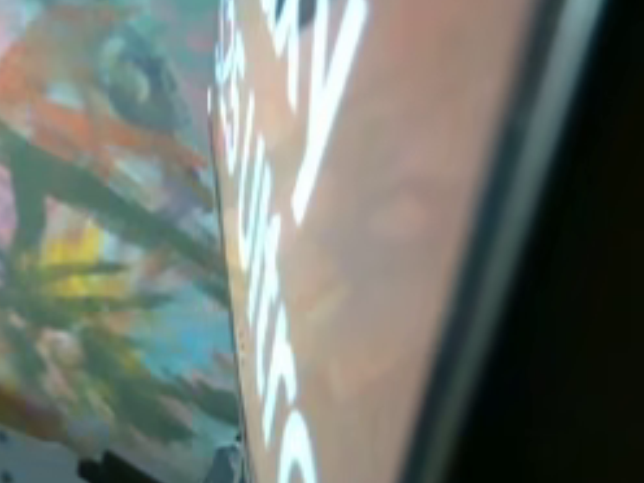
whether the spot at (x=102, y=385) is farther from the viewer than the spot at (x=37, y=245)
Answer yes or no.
yes
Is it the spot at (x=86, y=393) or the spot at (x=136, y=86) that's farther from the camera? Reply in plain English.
From the camera's viewpoint, the farther of the spot at (x=86, y=393) and the spot at (x=136, y=86) is the spot at (x=86, y=393).
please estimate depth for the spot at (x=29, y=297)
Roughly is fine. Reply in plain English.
In camera coordinates, the spot at (x=29, y=297) has a depth of 1.3 m.
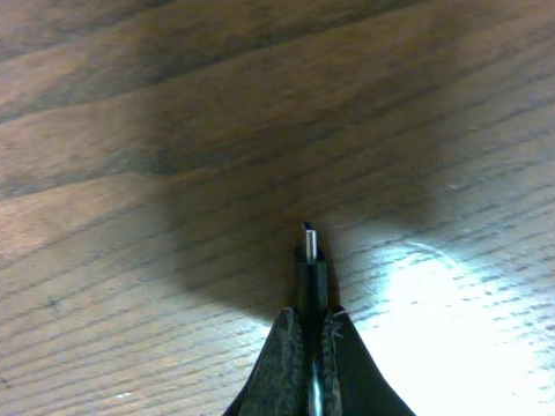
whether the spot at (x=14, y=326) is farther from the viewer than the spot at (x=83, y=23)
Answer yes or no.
yes
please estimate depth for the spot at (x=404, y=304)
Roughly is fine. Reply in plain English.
In camera coordinates, the spot at (x=404, y=304) has a depth of 0.1 m.
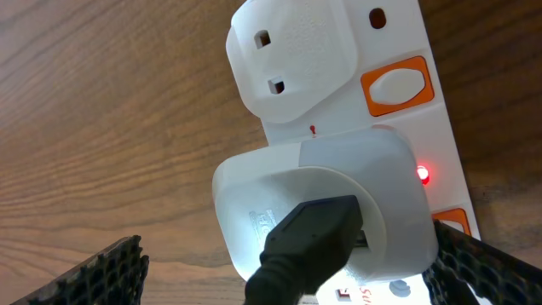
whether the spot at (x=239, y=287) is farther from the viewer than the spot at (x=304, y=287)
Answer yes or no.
yes
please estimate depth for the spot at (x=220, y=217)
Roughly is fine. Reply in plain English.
In camera coordinates, the spot at (x=220, y=217) has a depth of 0.1 m.
